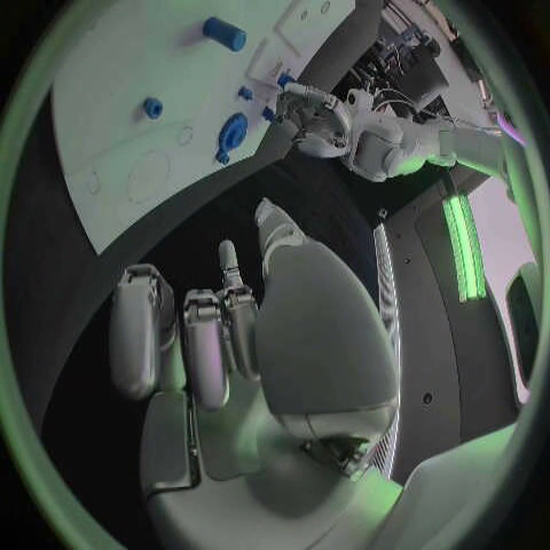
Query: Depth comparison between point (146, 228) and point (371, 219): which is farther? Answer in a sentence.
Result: I'd go with point (371, 219).
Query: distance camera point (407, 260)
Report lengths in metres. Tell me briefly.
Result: Approximately 1.48m.
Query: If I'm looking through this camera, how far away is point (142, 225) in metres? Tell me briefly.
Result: Estimated at 0.19m.
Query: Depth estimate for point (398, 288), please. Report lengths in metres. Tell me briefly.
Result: Approximately 1.42m.
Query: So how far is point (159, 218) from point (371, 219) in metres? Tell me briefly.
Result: 3.11m or so.
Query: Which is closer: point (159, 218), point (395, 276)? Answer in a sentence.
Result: Point (159, 218) is the nearer one.
